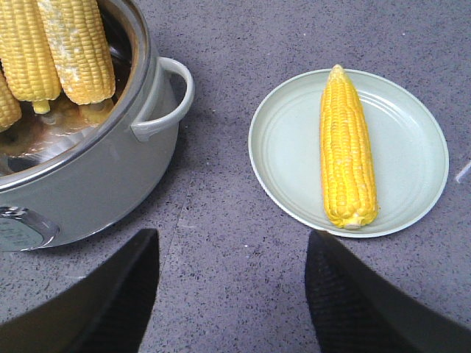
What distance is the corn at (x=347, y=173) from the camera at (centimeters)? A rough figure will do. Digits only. 33
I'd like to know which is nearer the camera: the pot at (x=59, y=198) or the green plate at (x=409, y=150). pot
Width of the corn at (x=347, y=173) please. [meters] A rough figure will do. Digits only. 0.04
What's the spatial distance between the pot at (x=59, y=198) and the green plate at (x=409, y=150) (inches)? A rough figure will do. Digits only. 13
